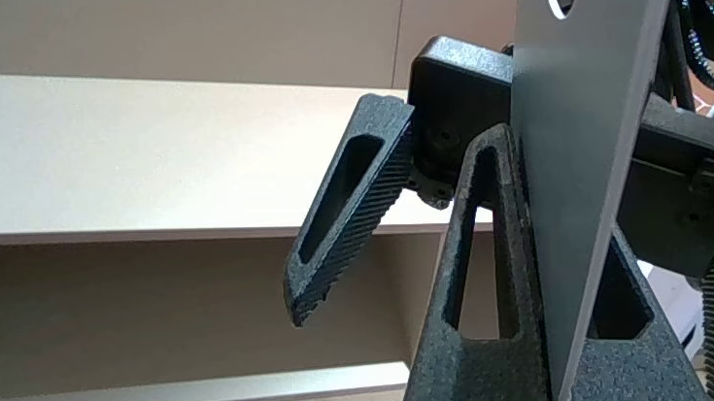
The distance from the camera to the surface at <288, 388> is 116.2 cm.
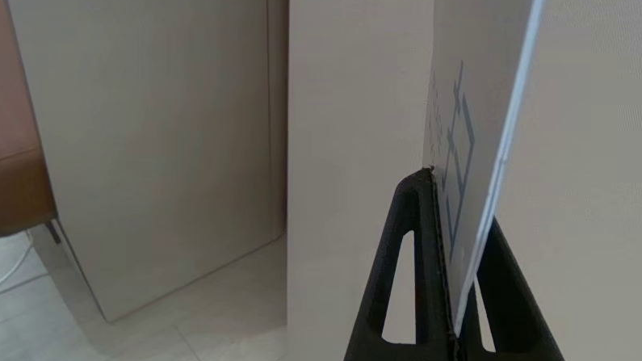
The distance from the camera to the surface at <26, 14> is 72.2 cm.
